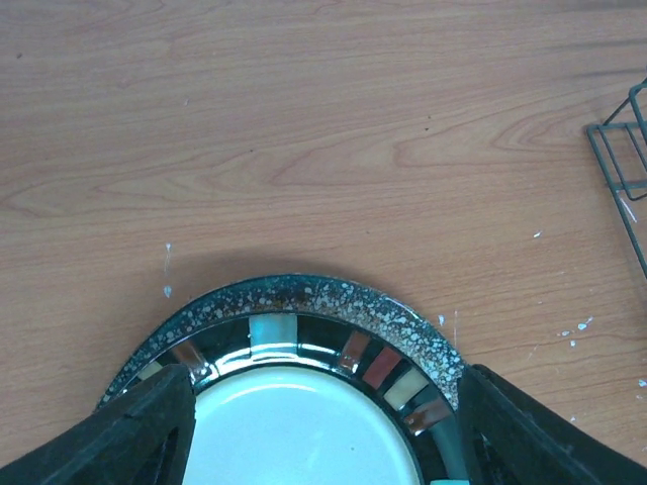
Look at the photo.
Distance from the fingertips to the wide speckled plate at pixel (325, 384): 14 cm.
